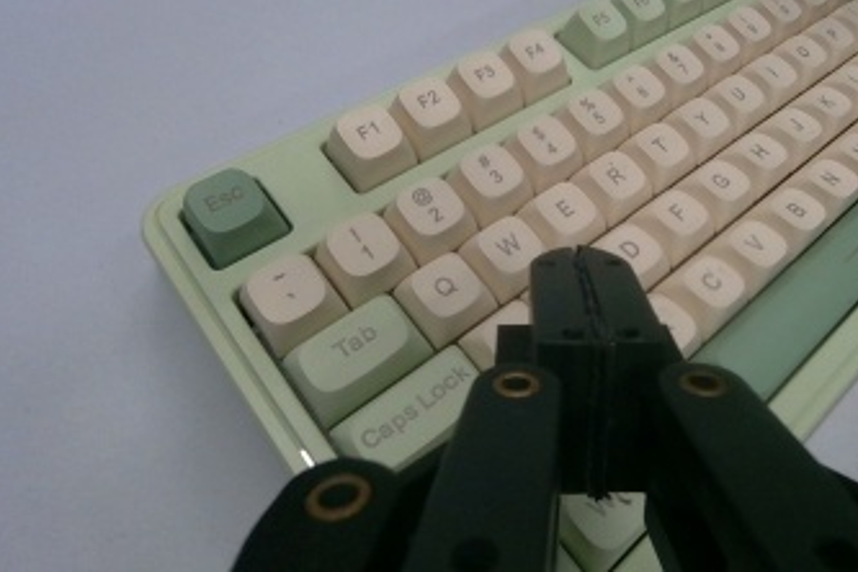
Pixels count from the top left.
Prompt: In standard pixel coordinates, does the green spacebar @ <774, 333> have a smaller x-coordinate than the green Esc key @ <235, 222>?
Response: no

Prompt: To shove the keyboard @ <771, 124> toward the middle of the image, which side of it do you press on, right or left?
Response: right

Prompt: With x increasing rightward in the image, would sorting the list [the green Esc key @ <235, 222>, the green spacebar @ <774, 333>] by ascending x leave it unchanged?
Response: yes

